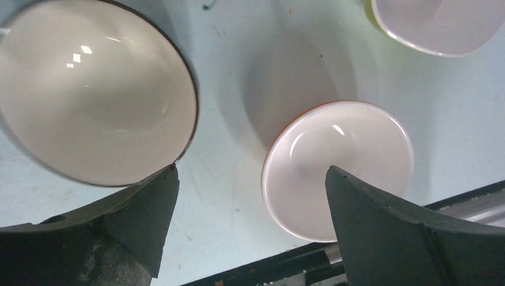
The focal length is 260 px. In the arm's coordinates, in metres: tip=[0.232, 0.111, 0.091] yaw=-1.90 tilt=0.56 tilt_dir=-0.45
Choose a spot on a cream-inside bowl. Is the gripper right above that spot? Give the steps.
Cream-inside bowl: at (95, 95)
Going straight down, the gripper lands at: (245, 130)
Offset right in the picture: about -0.118 m
Offset up in the picture: about 0.034 m
Picture right, in the arm's axes = (cos(yaw), sin(yaw)) = (cos(-1.90), sin(-1.90)) = (-0.323, -0.946)
Picture up, in the arm's axes = (-sin(yaw), cos(yaw)) = (0.946, -0.323)
Move = offset right * picture right + offset up * picture up = -0.118 * (-0.323, -0.946) + 0.034 * (0.946, -0.323) = (0.070, 0.101) m
Target = tip + move = (0.232, 0.111) + (0.070, 0.101) = (0.302, 0.212) m
Distance to move = sqrt(0.070^2 + 0.101^2) = 0.123 m
Lined up (within 0.02 m)? 0.123 >= 0.02, so no
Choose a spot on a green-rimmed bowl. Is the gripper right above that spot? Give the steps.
Green-rimmed bowl: at (435, 24)
Going straight down, the gripper lands at: (245, 130)
Offset right in the picture: about 0.146 m
Offset up in the picture: about 0.087 m
Picture right, in the arm's axes = (cos(yaw), sin(yaw)) = (cos(-1.90), sin(-1.90)) = (-0.323, -0.946)
Picture up, in the arm's axes = (-sin(yaw), cos(yaw)) = (0.946, -0.323)
Move = offset right * picture right + offset up * picture up = 0.146 * (-0.323, -0.946) + 0.087 * (0.946, -0.323) = (0.035, -0.166) m
Target = tip + move = (0.232, 0.111) + (0.035, -0.166) = (0.267, -0.055) m
Distance to move = sqrt(0.035^2 + (-0.166)^2) = 0.170 m
Lined up (within 0.02 m)? 0.170 >= 0.02, so no
